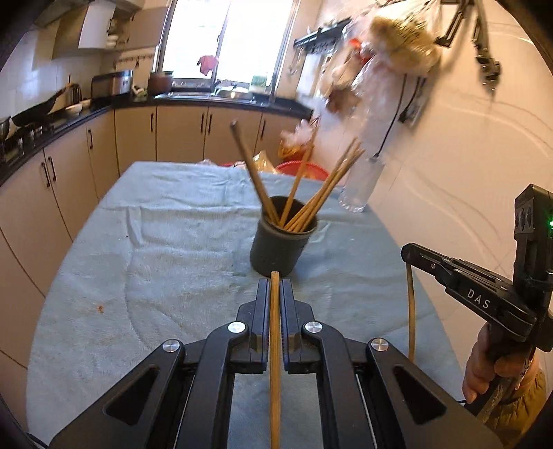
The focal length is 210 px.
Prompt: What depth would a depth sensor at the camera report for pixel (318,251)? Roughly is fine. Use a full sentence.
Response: Pixel (318,251) appears at a camera distance of 39cm.

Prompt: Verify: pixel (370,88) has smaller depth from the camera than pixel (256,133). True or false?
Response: True.

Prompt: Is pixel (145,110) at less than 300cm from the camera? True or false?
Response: True.

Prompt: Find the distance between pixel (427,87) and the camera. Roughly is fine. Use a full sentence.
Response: Relative to the camera, pixel (427,87) sits at a depth of 42cm.

